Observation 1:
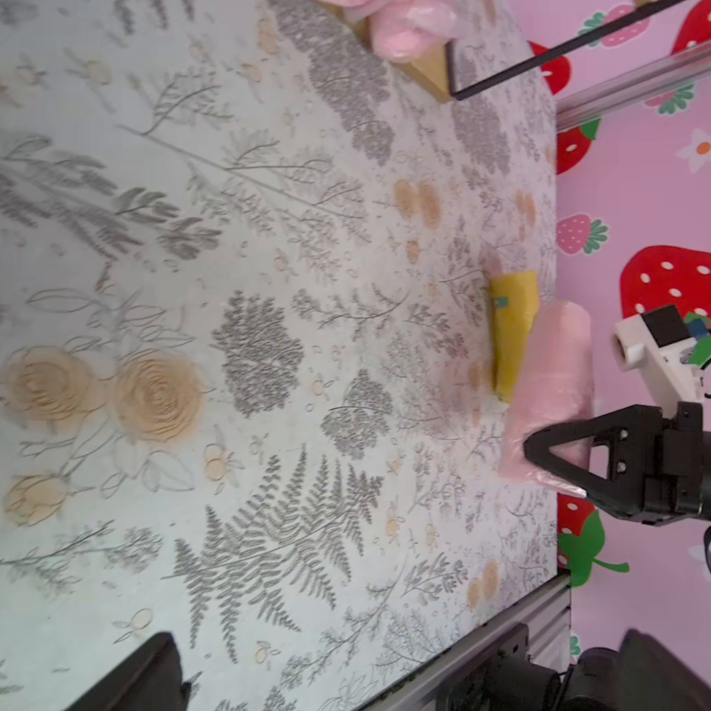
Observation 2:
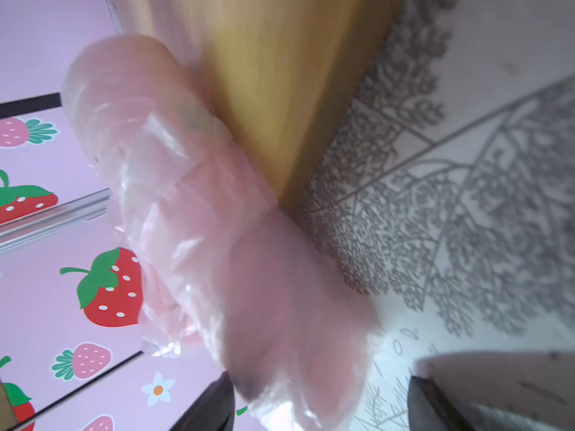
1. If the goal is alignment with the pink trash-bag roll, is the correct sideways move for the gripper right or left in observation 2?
left
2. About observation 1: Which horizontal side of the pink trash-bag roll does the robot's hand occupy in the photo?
left
